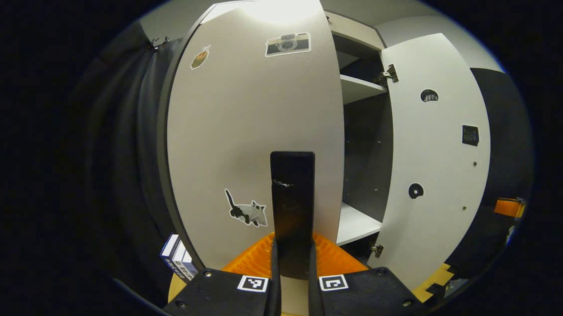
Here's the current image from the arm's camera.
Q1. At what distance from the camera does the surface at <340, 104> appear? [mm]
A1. 123 millimeters

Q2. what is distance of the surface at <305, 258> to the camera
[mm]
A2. 109 millimeters

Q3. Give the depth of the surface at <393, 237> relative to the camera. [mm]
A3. 280 millimeters

